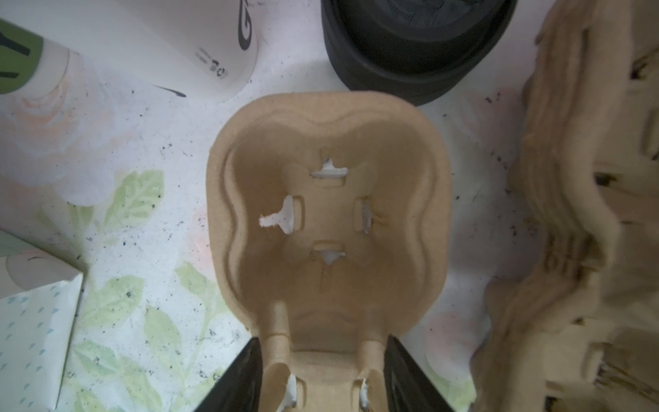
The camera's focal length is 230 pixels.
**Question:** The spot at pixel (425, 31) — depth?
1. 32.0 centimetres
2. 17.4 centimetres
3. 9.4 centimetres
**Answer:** 3

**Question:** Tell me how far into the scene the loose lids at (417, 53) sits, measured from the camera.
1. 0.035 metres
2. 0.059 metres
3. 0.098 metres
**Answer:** 3

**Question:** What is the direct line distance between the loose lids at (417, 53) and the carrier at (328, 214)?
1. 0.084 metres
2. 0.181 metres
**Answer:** 1

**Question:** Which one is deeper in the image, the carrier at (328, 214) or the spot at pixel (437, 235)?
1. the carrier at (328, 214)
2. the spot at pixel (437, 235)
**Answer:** 1

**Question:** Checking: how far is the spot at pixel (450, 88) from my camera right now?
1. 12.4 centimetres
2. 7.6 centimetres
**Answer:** 1

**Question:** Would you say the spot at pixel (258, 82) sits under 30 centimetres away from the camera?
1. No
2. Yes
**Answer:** 2

